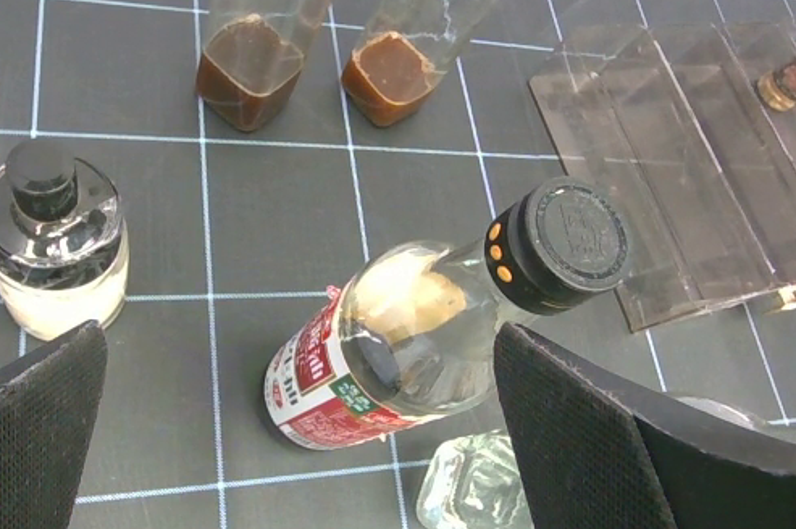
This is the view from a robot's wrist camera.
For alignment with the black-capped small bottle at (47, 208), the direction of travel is left.
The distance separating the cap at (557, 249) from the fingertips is 6.6 cm.
